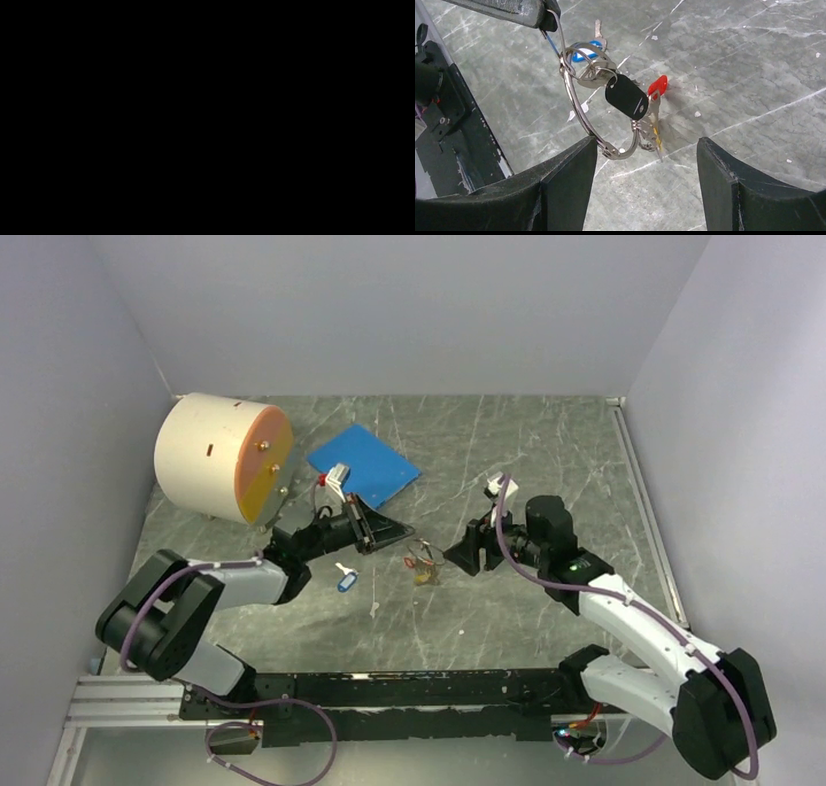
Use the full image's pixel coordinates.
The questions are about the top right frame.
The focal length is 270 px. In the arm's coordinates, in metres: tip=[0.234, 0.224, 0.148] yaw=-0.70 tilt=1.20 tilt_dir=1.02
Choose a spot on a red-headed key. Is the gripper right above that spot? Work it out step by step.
Red-headed key: pixel (658, 86)
Spot straight below the gripper: (698, 165)
Offset right in the image: about -0.036 m
Offset up in the image: about 0.082 m
Image right, in the arm's axes = (cos(yaw), sin(yaw)) = (cos(-0.70), sin(-0.70)) = (0.765, -0.644)
Image up, in the arm's axes = (-sin(yaw), cos(yaw)) = (0.644, 0.765)
Move = offset right * image right + offset up * image up = -0.036 * (0.765, -0.644) + 0.082 * (0.644, 0.765) = (0.025, 0.086) m
Goal = tip + move = (0.234, 0.224) + (0.025, 0.086) = (0.259, 0.310) m
Length of the move = sqrt(0.025^2 + 0.086^2) = 0.090 m
Lined up (within 0.02 m)? 0.090 >= 0.02, so no
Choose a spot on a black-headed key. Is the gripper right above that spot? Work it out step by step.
Black-headed key: pixel (627, 100)
Spot straight below the gripper: (698, 165)
Offset right in the image: about -0.023 m
Offset up in the image: about 0.033 m
Image right, in the arm's axes = (cos(yaw), sin(yaw)) = (cos(-0.70), sin(-0.70)) = (0.765, -0.644)
Image up, in the arm's axes = (-sin(yaw), cos(yaw)) = (0.644, 0.765)
Move = offset right * image right + offset up * image up = -0.023 * (0.765, -0.644) + 0.033 * (0.644, 0.765) = (0.004, 0.040) m
Goal = tip + move = (0.234, 0.224) + (0.004, 0.040) = (0.238, 0.264) m
Length of the move = sqrt(0.004^2 + 0.040^2) = 0.040 m
Lined up (within 0.02 m)? 0.040 >= 0.02, so no
